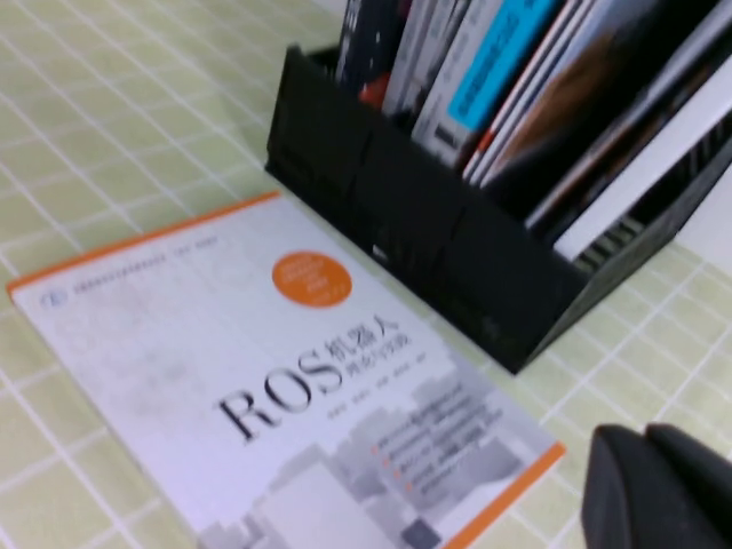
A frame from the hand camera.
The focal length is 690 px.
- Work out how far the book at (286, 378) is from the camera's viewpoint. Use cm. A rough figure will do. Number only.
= 39
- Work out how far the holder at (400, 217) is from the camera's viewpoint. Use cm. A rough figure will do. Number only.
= 46
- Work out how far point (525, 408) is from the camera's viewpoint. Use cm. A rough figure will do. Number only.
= 44
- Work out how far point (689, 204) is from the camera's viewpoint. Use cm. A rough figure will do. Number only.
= 53
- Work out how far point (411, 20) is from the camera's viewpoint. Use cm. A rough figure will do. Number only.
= 44
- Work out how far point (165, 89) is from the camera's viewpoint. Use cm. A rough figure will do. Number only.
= 59
